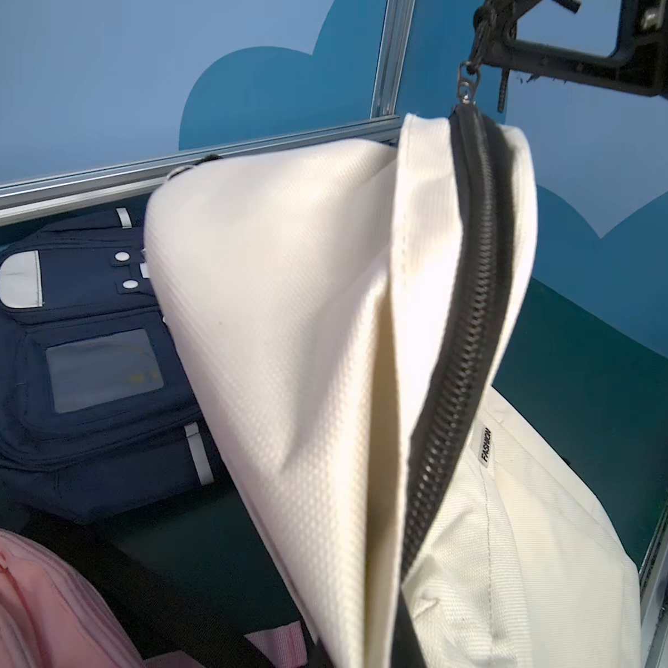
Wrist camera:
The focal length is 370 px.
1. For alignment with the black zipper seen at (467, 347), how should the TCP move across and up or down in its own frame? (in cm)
Right 2.3 cm and up 5.0 cm.
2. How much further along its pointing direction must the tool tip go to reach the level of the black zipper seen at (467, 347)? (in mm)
13 mm.
